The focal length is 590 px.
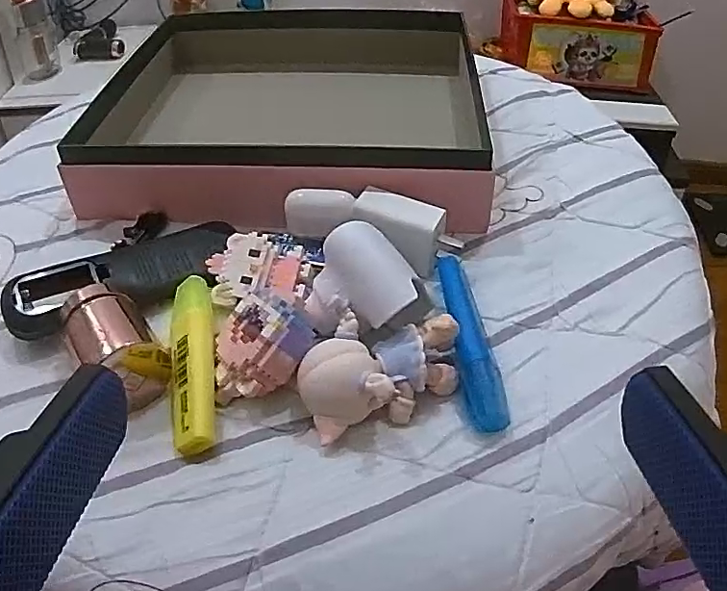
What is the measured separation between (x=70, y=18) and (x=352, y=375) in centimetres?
146.4

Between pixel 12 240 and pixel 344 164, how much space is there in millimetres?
239

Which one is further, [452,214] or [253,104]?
[253,104]

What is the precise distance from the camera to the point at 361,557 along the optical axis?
0.751 ft

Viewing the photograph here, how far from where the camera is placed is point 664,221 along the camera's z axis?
370 millimetres

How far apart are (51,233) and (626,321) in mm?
372

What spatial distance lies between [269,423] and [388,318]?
0.248 ft

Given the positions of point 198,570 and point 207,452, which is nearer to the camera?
point 198,570

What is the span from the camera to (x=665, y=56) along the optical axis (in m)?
1.305

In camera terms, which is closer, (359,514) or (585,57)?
(359,514)

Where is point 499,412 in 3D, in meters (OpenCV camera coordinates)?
(0.061, 0.054, 0.264)

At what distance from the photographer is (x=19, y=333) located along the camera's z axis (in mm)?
286

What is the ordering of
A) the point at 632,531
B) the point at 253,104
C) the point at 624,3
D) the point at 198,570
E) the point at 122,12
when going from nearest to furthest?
the point at 198,570
the point at 632,531
the point at 253,104
the point at 624,3
the point at 122,12

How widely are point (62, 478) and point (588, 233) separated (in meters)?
0.344

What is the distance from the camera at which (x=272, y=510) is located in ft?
0.800

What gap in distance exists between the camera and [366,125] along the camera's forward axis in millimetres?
454

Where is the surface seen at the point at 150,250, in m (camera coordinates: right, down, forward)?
(-0.125, -0.024, 0.333)

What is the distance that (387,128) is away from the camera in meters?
0.448

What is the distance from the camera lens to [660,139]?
3.588 feet

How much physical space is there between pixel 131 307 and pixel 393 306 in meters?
0.133

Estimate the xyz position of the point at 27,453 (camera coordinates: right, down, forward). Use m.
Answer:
(-0.052, 0.026, 0.080)

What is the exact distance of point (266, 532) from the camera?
0.236m

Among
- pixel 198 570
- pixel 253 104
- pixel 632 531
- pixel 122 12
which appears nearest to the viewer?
pixel 198 570
